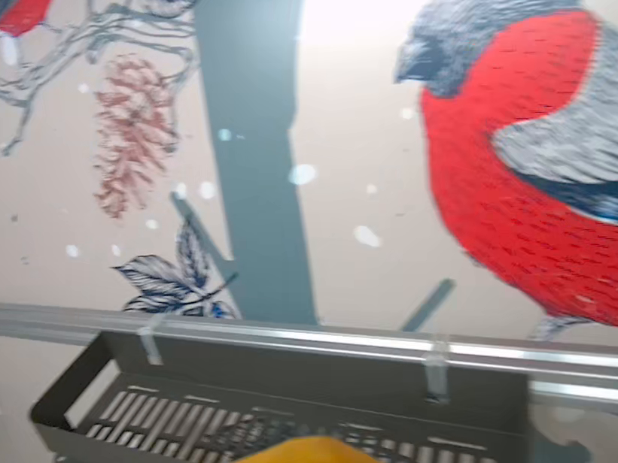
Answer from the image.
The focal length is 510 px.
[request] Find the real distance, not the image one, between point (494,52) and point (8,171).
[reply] 543 millimeters
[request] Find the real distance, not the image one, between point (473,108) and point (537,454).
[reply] 265 millimeters
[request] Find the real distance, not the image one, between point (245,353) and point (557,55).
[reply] 319 millimeters
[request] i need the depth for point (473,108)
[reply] 400 millimeters
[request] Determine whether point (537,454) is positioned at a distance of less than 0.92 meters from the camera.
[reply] Yep
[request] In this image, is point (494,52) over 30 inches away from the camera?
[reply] Nope
